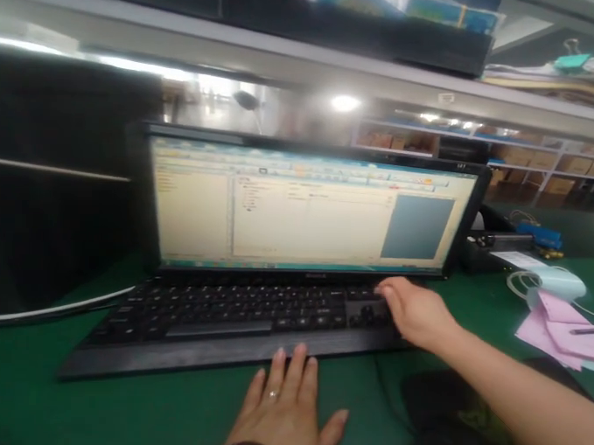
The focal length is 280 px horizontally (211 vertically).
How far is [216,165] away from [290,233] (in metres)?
0.149

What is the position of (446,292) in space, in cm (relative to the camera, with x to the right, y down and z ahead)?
(29.6, 19.4, 52.7)

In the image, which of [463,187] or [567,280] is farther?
[567,280]

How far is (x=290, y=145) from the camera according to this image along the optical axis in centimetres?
35.7

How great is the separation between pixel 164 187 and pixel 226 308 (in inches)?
8.94

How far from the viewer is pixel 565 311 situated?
0.412 metres

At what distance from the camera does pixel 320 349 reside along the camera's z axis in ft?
1.310

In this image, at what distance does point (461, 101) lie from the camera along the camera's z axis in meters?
0.281

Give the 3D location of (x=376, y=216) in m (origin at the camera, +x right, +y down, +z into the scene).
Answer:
(0.112, -0.009, 0.395)

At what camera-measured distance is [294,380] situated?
0.365 metres

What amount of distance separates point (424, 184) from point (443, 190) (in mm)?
32

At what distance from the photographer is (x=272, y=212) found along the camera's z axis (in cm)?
41.0

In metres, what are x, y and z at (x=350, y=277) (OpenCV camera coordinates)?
(0.094, 0.127, 0.503)

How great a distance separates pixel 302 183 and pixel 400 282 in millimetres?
219

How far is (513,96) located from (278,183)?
338 millimetres

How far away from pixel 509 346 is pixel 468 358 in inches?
10.18

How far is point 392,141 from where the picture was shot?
12.834 feet

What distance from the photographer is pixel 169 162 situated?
386mm

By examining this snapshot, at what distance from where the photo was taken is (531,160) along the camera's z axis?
12.744 ft
